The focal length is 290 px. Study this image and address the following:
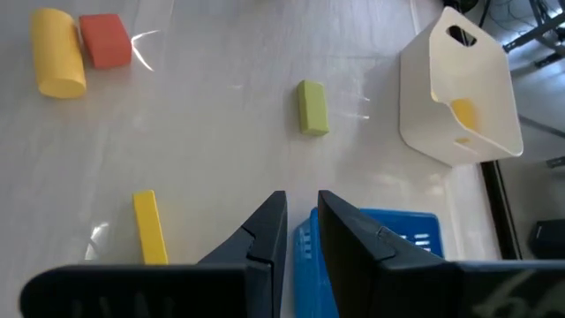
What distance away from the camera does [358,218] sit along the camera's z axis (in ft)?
0.263

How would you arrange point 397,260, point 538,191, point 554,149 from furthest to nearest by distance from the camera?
point 554,149, point 538,191, point 397,260

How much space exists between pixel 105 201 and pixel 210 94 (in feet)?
0.439

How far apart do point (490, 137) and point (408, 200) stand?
0.518ft

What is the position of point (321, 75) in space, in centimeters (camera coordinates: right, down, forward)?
(5.1, -10.2, 36.0)

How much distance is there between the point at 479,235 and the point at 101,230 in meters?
0.458

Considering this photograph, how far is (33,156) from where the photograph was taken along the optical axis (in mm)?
207

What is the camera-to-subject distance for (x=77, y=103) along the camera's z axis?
23.0 centimetres

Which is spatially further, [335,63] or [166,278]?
[335,63]

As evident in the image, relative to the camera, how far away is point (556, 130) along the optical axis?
259.4cm

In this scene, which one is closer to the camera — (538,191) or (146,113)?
(146,113)

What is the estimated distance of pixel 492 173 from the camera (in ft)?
1.450

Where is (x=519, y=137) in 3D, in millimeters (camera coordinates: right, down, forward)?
(307, -25, 366)

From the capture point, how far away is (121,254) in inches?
8.34

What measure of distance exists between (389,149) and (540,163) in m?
2.768

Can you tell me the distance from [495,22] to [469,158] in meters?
3.219

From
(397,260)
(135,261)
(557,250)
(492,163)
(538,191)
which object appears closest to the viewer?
(397,260)

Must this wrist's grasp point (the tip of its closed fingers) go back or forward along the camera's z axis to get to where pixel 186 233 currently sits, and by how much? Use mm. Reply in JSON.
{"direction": "forward", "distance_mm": 127}

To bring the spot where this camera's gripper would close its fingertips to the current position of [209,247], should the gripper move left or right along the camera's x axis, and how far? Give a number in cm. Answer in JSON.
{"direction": "left", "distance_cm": 7.1}

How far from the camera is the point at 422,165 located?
15.43 inches

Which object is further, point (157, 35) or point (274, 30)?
point (274, 30)

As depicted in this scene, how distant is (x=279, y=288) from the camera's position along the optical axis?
82 mm

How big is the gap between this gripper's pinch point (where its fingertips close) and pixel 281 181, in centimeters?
18.1

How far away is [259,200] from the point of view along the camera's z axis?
27.4cm

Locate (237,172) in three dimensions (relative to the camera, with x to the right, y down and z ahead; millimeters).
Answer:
(-42, 15, 272)

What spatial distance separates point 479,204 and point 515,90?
9.180 feet

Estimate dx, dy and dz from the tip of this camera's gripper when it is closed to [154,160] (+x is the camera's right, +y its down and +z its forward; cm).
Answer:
(-11.8, -1.5, 13.4)
